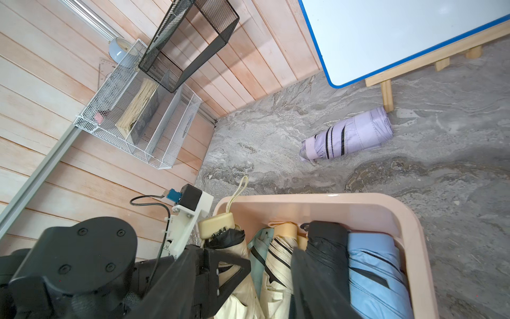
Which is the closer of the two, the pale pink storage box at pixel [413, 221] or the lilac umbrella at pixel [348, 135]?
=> The pale pink storage box
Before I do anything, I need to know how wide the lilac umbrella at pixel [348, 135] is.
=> 6.6 cm
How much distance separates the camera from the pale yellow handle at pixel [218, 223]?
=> 24.2 cm
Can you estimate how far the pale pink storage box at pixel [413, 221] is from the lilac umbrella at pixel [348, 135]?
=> 22.2 cm
